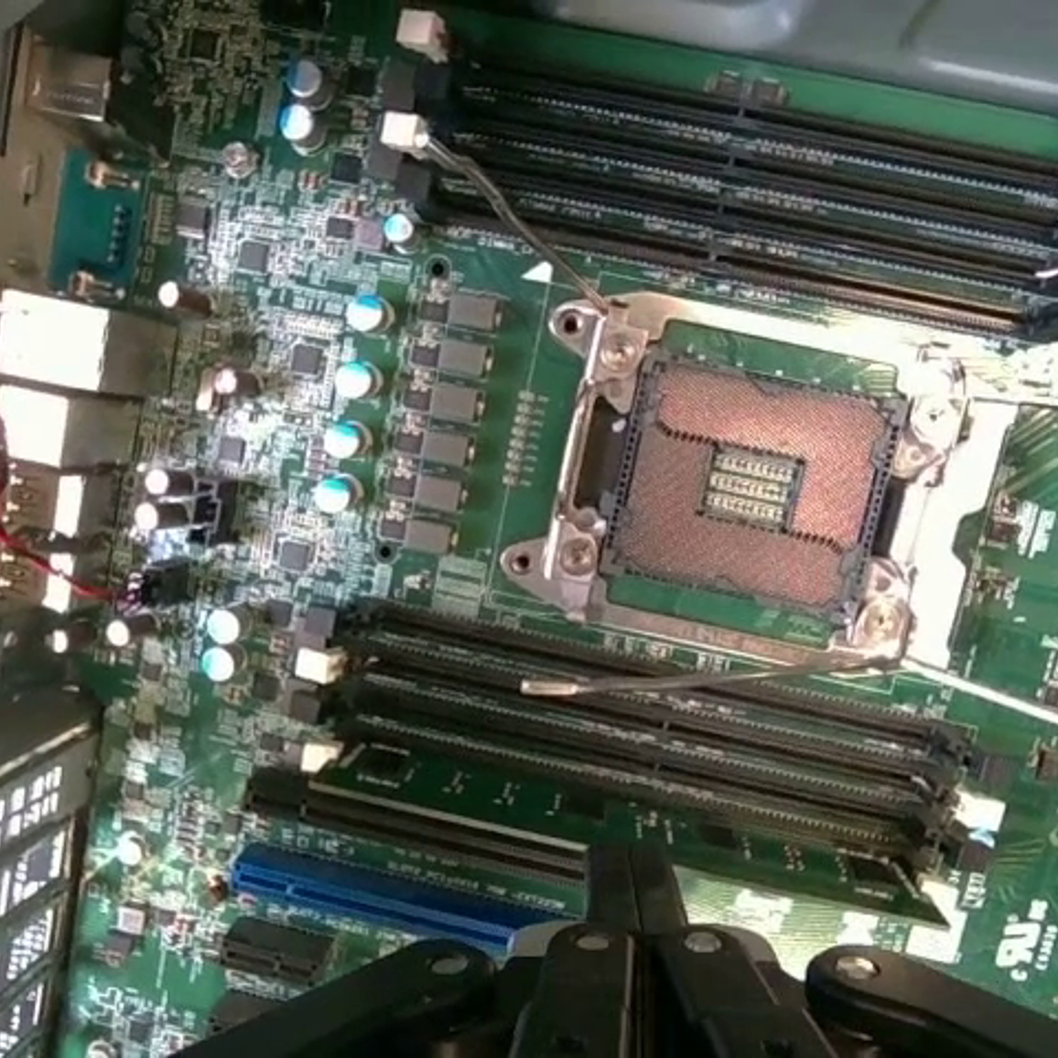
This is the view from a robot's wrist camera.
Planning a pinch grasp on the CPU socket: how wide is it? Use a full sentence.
To grasp the CPU socket, the gripper must open about 0.059 m.

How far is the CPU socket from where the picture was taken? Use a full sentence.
The CPU socket has a depth from the camera of 0.198 m.

